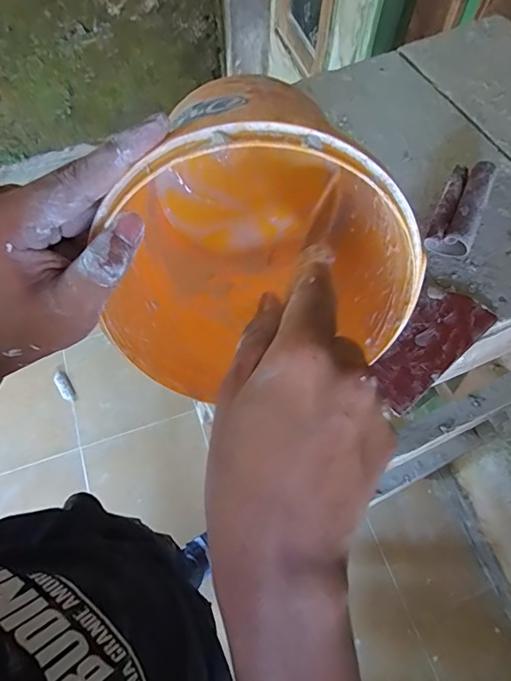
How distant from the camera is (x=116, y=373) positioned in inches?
59.49

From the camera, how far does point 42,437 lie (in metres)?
1.44

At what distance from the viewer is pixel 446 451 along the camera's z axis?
0.94 metres

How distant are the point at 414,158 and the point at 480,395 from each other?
408mm

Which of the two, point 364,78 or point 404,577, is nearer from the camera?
point 364,78

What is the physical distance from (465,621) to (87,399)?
4.301 feet

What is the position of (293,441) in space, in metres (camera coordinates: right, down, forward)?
(0.014, 0.037, 0.161)

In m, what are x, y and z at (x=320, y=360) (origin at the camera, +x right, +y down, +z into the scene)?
(0.024, 0.007, 0.160)

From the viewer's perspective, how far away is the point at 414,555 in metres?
1.30

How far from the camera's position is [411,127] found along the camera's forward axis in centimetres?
45.4

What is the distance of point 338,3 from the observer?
1.17 meters

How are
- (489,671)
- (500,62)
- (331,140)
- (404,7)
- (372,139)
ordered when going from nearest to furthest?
(331,140) < (372,139) < (500,62) < (404,7) < (489,671)

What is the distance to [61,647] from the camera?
0.899 ft

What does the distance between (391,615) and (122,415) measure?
3.346 ft

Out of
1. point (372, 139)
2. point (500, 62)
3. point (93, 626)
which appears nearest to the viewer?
point (93, 626)

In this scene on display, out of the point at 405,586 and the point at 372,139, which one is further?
the point at 405,586

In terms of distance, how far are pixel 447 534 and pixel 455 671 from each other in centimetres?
33.6

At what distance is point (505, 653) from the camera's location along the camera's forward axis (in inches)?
45.32

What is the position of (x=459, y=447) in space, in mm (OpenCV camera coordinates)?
(441, 230, 941)

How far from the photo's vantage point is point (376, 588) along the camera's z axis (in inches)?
50.61

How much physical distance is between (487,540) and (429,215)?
1156mm

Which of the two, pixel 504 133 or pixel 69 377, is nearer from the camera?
pixel 504 133
